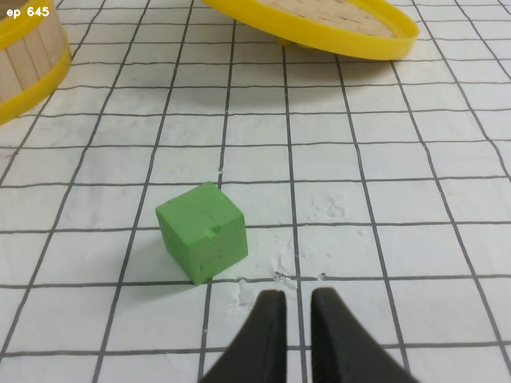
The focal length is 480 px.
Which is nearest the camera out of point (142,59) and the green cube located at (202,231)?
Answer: The green cube located at (202,231).
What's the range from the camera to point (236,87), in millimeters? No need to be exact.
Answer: I'd say 377 mm.
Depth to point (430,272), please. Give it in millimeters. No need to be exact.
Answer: 242 mm.
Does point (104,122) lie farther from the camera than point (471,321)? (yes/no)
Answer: yes
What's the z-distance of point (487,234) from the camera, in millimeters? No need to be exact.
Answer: Point (487,234) sits about 261 mm away.
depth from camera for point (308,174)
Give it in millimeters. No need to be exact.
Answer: Approximately 299 mm.
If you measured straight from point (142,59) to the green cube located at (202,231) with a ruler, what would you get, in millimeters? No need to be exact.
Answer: Best guess: 244 mm.
